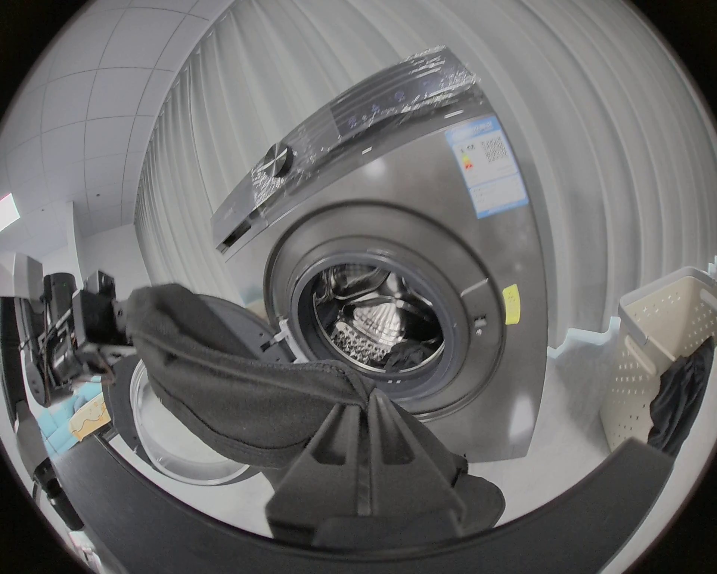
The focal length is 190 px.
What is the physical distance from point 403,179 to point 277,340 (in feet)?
1.289

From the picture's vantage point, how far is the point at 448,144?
7.12 inches

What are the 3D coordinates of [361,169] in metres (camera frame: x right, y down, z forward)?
(0.004, -0.153, 0.229)

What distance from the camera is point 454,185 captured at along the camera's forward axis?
19.7 centimetres

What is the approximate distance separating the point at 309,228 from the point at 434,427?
0.476 m

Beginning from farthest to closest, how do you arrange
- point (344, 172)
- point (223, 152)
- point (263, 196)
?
1. point (223, 152)
2. point (263, 196)
3. point (344, 172)

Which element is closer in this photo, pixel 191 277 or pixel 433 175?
pixel 433 175

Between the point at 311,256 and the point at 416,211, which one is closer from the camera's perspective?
the point at 416,211

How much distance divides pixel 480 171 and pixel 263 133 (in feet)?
3.157

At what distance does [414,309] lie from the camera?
1.944 feet

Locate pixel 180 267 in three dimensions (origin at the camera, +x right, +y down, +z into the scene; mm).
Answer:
(-1754, -200, 1492)

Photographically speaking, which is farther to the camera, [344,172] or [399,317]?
[399,317]

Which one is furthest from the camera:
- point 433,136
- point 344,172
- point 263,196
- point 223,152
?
point 223,152

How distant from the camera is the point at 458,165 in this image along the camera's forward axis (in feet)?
0.610

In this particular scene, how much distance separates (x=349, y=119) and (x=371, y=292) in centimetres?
50.1

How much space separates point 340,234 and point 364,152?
12.1cm

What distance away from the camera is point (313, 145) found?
236mm

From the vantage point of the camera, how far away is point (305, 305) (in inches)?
16.25

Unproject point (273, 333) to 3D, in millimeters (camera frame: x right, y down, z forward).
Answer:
(-190, 103, 407)

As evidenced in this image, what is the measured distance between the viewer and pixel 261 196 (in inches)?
11.73

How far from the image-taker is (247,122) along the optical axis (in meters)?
0.700

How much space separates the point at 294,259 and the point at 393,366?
1.078 feet

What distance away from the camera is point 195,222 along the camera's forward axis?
111.5 cm
